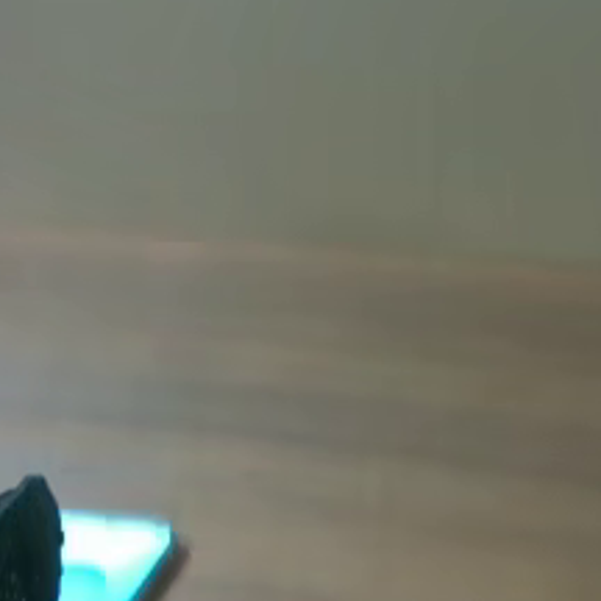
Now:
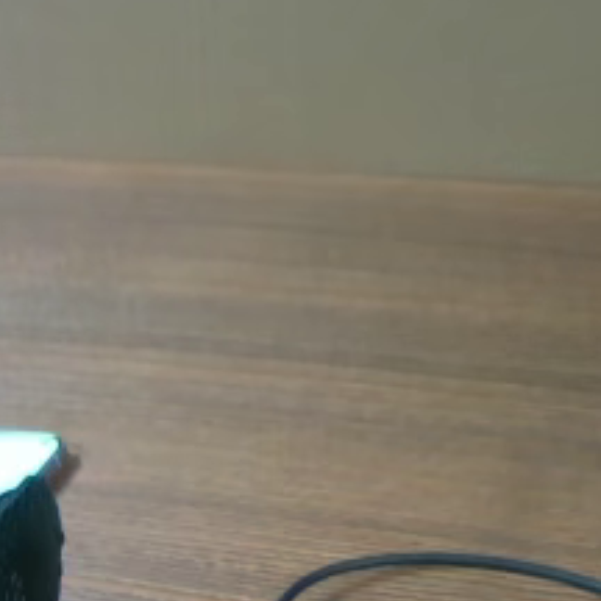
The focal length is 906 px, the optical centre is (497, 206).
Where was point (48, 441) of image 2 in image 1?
[161, 531]
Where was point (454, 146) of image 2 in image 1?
[520, 231]
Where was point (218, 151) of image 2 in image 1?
[297, 231]
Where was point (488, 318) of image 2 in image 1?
[553, 414]
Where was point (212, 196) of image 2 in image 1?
[293, 277]
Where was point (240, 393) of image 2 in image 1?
[326, 488]
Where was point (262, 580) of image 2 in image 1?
out of view
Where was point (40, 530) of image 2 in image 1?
on the gripper
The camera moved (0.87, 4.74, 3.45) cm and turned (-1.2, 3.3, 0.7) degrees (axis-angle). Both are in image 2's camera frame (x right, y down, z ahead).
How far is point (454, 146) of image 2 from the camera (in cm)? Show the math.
Same point in image 1: (520, 231)
Lens distortion: small
Corrected for the turn = (520, 231) rotated by (1.2, -3.3, -0.7) degrees = (468, 212)
Parallax in y = 212 - 146 = 66 px
Pixels from centre = 212 - 206 = 6 px
Depth = (focal length × move down - pixels from centre × move ahead) / parallax = (906 × 4.74 - 6 × 3.45) / 66 = (4294.44 - 20.7) / 66 = 4273.74 / 66 = 64.8 cm
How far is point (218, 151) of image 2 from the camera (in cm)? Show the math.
Same point in image 1: (297, 231)
Lens distortion: small
Corrected for the turn = (297, 231) rotated by (1.2, -3.3, -0.7) degrees = (242, 215)
Parallax in y = 215 - 151 = 64 px
Pixels from centre = 215 - 206 = 9 px
Depth = (focal length × move down - pixels from centre × move ahead) / parallax = (906 × 4.74 - 9 × 3.45) / 64 = (4294.44 - 31.05) / 64 = 4263.39 / 64 = 66.6 cm
